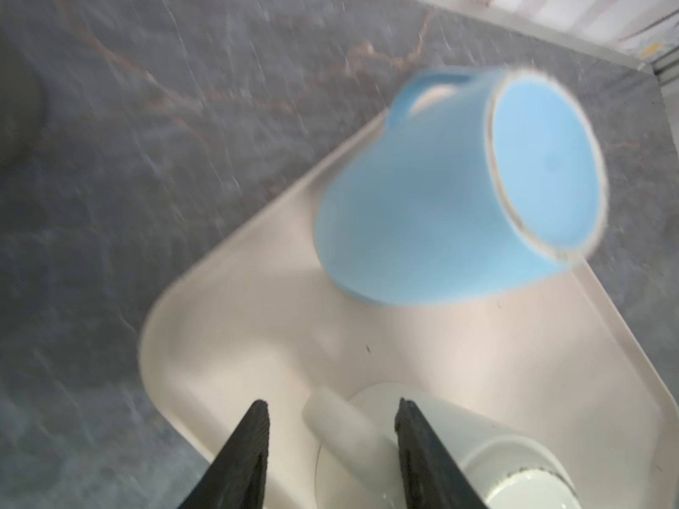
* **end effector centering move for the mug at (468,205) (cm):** right: 3.6, up: 6.4
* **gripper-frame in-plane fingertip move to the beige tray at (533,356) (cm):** right: 15.3, down: 7.6
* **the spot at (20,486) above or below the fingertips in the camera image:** below
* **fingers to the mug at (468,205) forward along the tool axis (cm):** 1.1
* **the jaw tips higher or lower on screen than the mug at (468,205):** lower
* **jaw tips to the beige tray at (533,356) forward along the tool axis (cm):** 9.7
